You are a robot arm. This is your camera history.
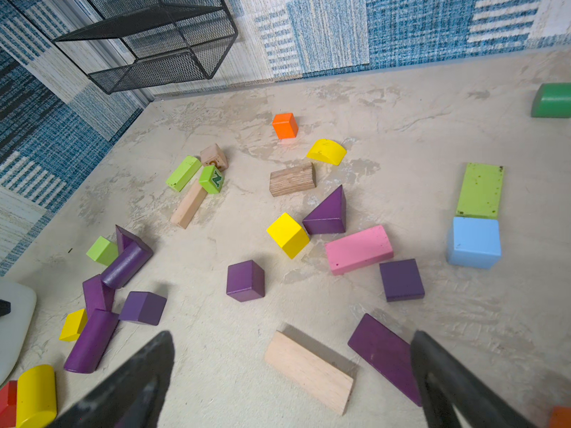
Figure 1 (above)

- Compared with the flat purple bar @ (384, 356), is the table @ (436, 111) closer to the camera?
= No.
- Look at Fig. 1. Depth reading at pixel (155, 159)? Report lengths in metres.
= 0.497
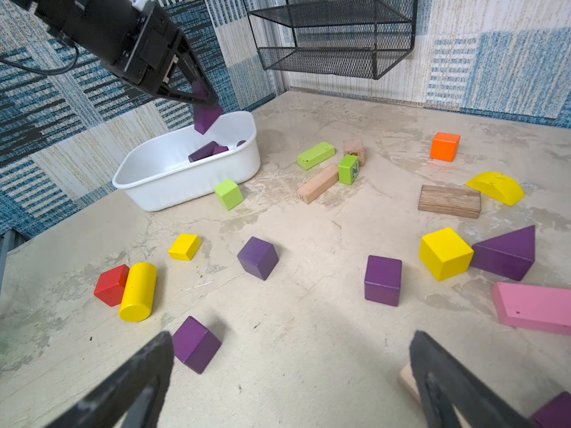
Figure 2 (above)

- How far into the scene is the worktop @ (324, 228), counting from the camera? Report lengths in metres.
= 0.306
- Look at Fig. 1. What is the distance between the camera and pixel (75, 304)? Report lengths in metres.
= 0.362
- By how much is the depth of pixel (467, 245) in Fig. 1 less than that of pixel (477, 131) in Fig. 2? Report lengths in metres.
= 0.180
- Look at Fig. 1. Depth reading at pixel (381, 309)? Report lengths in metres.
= 0.212
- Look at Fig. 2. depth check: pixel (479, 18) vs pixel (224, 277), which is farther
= pixel (479, 18)
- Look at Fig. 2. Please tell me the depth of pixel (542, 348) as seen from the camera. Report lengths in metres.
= 0.173
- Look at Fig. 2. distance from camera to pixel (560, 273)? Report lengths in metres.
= 0.203
